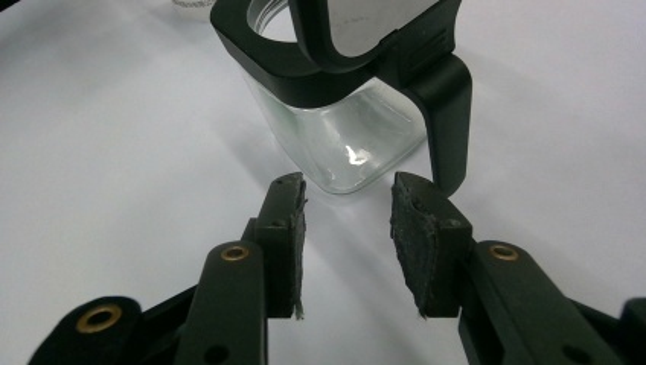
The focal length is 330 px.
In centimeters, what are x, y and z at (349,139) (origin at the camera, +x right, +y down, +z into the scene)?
(1.6, -2.5, 18.7)

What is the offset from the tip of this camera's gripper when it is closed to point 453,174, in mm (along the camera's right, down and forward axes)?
(39, -12, 9)

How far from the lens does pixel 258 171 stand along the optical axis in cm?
18.9

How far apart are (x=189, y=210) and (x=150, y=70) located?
0.484 ft

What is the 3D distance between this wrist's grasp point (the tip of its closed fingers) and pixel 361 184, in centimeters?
5.9

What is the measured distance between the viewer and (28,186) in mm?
226

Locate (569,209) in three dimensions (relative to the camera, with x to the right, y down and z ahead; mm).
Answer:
(106, 11, 140)

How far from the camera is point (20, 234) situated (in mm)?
204

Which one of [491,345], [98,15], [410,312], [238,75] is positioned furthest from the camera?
[98,15]

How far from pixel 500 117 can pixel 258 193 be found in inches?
5.28

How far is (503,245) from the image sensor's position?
7.2 centimetres

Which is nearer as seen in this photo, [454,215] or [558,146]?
[454,215]

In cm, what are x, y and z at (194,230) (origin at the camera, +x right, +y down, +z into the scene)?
(-6.9, 2.5, 17.8)

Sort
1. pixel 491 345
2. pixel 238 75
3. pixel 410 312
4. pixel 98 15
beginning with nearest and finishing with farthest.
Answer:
1. pixel 491 345
2. pixel 410 312
3. pixel 238 75
4. pixel 98 15

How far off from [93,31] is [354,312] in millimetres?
361

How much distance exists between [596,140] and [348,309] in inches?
5.46

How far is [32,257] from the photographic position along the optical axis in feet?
0.632

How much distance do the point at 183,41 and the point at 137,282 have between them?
0.202 metres

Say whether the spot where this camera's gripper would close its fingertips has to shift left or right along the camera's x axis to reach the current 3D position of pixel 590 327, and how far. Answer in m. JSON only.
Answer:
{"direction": "right", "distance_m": 0.033}

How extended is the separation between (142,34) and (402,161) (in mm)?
271

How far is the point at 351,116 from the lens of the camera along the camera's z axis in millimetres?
195

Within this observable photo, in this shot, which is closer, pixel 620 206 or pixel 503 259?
pixel 503 259

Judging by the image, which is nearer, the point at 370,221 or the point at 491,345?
the point at 491,345

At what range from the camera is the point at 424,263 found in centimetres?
7.9

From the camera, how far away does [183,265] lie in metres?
0.169

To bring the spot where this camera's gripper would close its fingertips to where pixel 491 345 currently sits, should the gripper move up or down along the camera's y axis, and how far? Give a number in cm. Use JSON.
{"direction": "down", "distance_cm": 2.3}

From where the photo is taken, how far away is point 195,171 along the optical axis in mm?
200
